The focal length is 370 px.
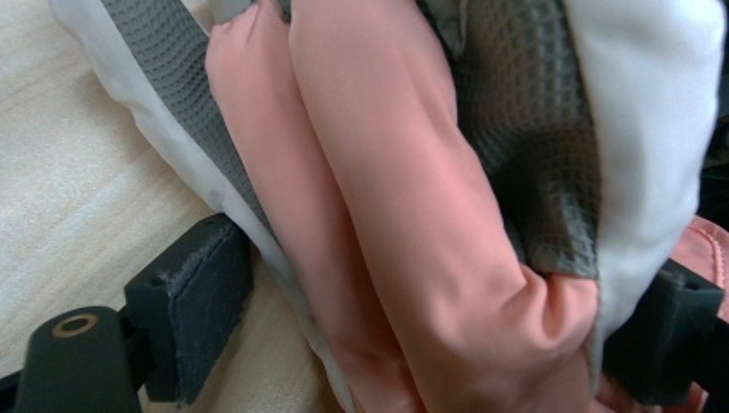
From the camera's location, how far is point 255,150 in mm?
71

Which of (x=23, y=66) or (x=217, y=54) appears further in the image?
(x=23, y=66)

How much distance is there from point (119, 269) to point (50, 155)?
1.28 inches

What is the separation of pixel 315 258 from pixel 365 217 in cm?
1.6

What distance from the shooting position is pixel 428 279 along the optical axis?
0.060 metres

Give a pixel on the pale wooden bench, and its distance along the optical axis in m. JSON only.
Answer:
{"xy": [76, 191], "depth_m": 0.090}

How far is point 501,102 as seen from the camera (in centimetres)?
6.1

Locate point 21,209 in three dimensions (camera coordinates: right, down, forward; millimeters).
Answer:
(-78, 1, 85)

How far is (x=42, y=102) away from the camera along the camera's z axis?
0.303 ft

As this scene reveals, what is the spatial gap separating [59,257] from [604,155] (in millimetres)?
112

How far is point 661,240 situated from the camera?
61 millimetres

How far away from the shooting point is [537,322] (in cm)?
6.0

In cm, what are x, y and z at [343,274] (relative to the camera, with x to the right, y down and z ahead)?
(-0.4, 1.3, 7.2)

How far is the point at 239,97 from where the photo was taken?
7.1 centimetres

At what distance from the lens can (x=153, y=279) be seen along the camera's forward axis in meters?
0.061

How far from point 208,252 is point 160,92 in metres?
0.034

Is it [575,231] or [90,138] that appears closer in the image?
[575,231]

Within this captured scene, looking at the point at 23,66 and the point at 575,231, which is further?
the point at 23,66
